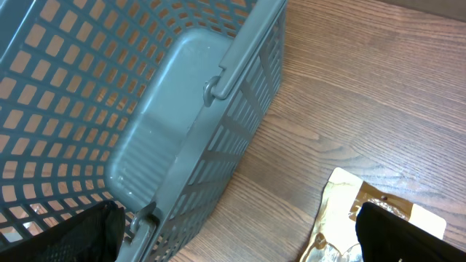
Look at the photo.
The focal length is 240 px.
lateral correction for the gray plastic basket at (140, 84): Left
